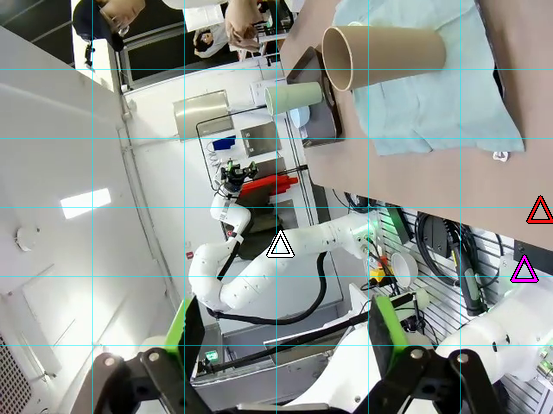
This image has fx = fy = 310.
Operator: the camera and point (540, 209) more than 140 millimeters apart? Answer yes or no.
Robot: yes
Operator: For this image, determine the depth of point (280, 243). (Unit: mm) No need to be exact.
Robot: Close to 1087 millimeters.
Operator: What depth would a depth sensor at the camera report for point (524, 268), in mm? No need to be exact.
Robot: 448 millimeters.
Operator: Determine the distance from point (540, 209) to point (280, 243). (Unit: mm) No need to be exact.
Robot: Close to 870 millimeters.
